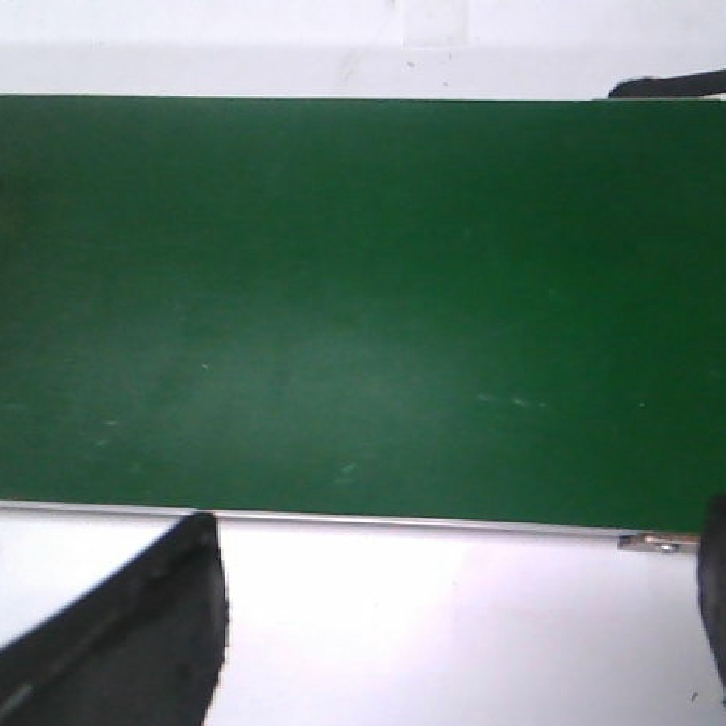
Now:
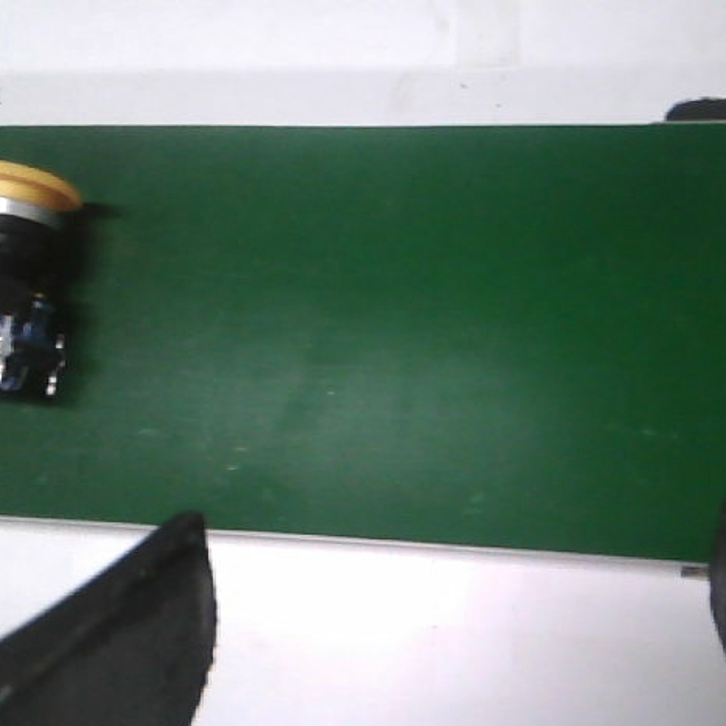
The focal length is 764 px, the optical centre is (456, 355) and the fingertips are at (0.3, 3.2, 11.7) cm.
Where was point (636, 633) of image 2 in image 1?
[575, 606]
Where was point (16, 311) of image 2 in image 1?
out of view
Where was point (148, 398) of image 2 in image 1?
[18, 373]
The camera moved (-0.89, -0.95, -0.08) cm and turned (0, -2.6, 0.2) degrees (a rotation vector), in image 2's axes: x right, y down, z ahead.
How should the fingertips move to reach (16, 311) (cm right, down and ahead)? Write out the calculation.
Match in image 1: out of view, so can't triangulate
Depth by eye ≈ 26.7 cm
Right of the camera ≈ -15.2 cm
Down from the camera ≈ -1.5 cm
From the fingertips = (right, down, depth) - fingertips = (-15.2, -1.5, 26.7) - (0.3, 3.2, 11.7) = (-15.5, -4.7, 15.0) cm
Between the fingers? no
